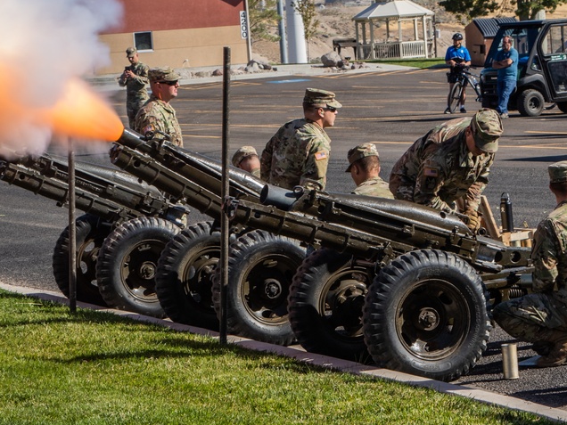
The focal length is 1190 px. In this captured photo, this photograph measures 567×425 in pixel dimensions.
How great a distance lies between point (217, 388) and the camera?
7857 millimetres

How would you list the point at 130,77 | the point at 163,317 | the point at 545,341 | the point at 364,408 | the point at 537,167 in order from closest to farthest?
the point at 364,408 → the point at 545,341 → the point at 163,317 → the point at 537,167 → the point at 130,77

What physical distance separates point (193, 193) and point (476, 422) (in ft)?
12.5

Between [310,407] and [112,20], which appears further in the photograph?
[112,20]

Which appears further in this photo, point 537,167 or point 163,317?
point 537,167

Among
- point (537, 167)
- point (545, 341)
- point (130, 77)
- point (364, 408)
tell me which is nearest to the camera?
point (364, 408)

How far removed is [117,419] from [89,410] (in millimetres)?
301

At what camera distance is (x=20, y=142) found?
9.46 meters

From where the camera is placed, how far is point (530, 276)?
9.10 m

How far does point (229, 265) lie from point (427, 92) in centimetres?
3140

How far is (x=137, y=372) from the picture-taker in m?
8.34

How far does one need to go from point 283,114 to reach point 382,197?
25629 millimetres

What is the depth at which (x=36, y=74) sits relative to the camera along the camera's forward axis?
8.66m

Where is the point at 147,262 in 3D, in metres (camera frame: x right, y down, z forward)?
(-1.25, 0.46, 10.98)

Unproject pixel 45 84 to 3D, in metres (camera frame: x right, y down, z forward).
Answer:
(-1.74, -0.94, 8.70)

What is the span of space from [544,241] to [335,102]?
9.20ft

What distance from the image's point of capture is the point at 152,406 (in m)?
7.42

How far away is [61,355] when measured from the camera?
894 centimetres

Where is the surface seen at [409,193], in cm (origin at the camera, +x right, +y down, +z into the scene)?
(109, -16, 1034)

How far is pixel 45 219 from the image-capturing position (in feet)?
56.5

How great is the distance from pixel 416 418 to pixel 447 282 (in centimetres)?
158

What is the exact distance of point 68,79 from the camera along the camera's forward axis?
888 centimetres

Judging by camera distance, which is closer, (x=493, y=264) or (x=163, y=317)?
(x=493, y=264)
